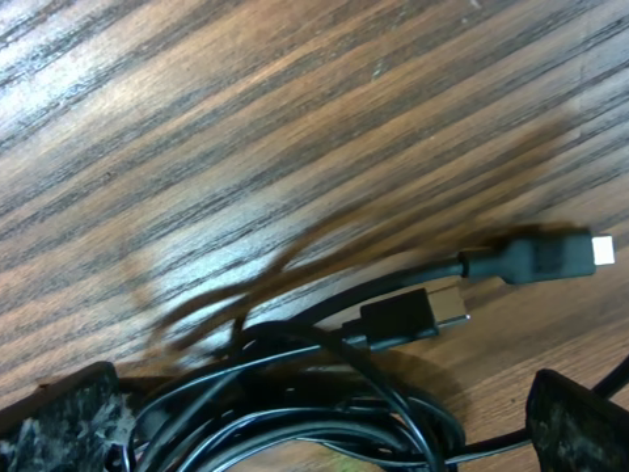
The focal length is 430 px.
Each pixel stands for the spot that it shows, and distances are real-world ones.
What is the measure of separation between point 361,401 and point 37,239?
8.9 centimetres

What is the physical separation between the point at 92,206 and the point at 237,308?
4.1 centimetres

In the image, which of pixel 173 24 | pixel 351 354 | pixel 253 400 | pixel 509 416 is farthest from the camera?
pixel 509 416

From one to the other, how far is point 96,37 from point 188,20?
0.054ft

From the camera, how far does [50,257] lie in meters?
0.097

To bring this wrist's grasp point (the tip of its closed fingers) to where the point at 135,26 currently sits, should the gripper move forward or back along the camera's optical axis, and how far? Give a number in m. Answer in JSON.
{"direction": "back", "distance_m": 0.020}

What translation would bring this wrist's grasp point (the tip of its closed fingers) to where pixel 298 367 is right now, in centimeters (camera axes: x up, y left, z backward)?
(-0.4, 0.7, -2.7)

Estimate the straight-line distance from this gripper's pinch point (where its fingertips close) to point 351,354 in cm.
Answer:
0.9

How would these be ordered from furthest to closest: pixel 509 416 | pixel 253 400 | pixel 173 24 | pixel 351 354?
pixel 509 416 → pixel 253 400 → pixel 351 354 → pixel 173 24

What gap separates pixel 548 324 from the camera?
4.89 inches

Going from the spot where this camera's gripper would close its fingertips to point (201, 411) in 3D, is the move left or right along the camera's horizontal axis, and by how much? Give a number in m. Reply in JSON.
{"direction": "left", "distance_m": 0.032}

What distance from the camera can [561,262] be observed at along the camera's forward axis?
0.335ft

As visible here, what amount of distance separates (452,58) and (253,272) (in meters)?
0.064

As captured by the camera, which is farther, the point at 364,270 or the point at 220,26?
the point at 364,270

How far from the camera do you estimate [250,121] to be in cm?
8.5

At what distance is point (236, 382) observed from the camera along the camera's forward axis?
11.6 centimetres

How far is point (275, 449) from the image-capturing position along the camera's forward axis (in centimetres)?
14.3

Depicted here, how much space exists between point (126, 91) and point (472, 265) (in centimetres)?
8.4

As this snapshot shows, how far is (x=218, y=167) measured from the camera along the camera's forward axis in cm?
9.0

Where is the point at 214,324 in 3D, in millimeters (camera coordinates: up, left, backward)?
(-23, 26, -112)

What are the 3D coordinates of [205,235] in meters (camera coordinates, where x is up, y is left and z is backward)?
(0.000, 0.025, -0.098)

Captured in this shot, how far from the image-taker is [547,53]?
83 millimetres

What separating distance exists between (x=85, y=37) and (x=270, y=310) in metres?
0.071

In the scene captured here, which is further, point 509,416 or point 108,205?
point 509,416

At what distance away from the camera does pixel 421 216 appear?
3.96 inches

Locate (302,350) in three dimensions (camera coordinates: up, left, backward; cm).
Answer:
(-2.7, 0.3, -10.0)

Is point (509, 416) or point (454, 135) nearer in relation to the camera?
point (454, 135)
